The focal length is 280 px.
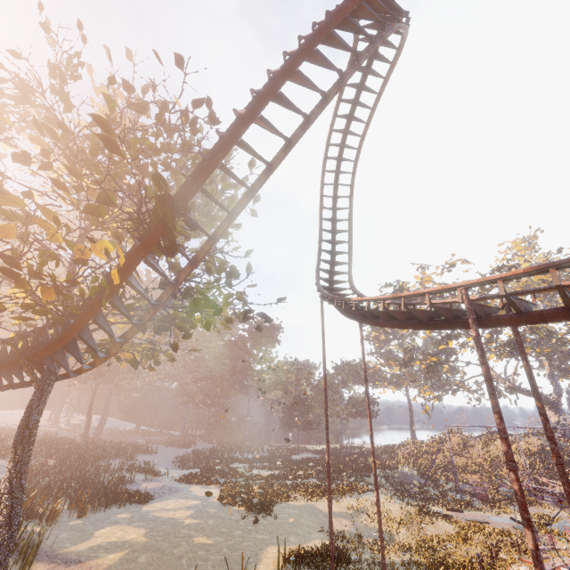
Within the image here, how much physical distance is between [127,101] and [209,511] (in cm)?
2255

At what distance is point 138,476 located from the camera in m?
28.2

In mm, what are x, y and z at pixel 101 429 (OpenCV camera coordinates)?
(-34484, 27136, 53438)

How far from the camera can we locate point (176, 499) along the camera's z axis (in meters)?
20.7

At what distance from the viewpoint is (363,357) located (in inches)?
573

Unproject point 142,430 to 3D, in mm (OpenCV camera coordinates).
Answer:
(-35451, 36340, 71125)

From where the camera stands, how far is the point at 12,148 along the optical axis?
11.3 meters

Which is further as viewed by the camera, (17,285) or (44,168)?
(44,168)

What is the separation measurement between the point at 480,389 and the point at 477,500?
23.3 metres

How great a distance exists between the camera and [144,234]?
9555 millimetres

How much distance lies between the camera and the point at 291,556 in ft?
39.8

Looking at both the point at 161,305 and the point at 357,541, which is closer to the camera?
the point at 161,305

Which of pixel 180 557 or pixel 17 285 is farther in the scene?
pixel 180 557

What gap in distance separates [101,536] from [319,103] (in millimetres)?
21295

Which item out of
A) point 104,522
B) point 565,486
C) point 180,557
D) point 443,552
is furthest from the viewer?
point 104,522

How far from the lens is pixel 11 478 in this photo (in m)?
9.23

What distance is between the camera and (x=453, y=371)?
207ft

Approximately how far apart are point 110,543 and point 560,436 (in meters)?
49.3

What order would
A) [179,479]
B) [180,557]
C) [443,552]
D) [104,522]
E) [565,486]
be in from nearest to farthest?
1. [565,486]
2. [180,557]
3. [443,552]
4. [104,522]
5. [179,479]

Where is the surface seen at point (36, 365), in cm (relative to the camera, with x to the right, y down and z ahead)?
(-961, 312, 1104)

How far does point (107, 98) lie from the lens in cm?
818

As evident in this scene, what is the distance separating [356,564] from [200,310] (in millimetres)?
12585

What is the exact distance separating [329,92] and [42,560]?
20.0 meters
